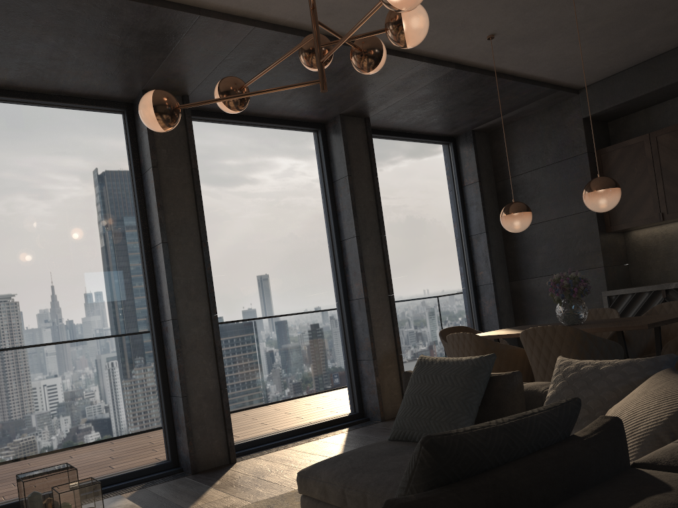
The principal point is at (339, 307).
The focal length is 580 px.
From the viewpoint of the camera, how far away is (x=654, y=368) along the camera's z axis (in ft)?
7.35

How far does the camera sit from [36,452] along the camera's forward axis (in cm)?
415

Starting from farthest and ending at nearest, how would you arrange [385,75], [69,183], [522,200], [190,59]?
[522,200], [385,75], [69,183], [190,59]

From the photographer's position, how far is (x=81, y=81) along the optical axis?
4270 millimetres

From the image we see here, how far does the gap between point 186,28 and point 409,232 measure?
339 cm

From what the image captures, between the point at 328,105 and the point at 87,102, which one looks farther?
the point at 328,105

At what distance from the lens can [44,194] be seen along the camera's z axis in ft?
14.2

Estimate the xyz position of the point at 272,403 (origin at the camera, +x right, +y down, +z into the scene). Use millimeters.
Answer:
(-601, 871, 5282)

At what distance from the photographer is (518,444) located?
1.30 m

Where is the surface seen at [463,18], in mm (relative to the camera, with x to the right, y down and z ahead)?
(897, -2076, 4200)

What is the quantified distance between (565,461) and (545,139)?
5.82 meters

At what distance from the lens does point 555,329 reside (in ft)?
11.1

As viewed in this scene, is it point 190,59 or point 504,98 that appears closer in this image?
point 190,59

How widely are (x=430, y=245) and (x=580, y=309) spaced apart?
2.73 metres

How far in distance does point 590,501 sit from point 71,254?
4.15 m

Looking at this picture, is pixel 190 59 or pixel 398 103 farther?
pixel 398 103

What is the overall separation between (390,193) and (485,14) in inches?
94.4

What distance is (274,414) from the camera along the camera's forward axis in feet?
17.3

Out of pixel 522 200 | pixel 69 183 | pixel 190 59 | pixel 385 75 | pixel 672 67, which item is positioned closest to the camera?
pixel 190 59

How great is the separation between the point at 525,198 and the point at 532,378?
3352mm

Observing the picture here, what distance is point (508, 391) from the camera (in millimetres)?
2689

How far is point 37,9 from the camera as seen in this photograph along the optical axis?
3317mm

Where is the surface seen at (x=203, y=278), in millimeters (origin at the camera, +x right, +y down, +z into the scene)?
(-1094, -233, 4724)
